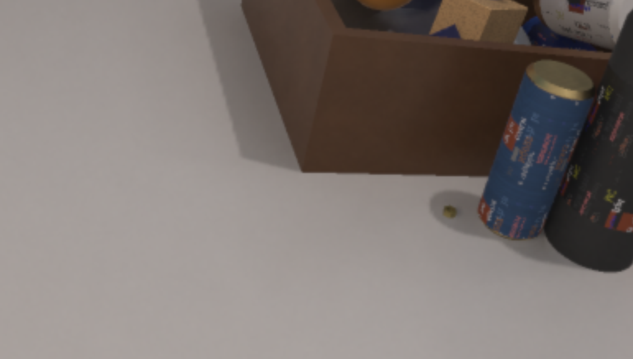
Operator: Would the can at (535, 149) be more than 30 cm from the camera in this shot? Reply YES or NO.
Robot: YES
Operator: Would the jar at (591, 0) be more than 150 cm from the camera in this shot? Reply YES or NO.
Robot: NO
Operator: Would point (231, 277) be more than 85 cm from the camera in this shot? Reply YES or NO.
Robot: NO
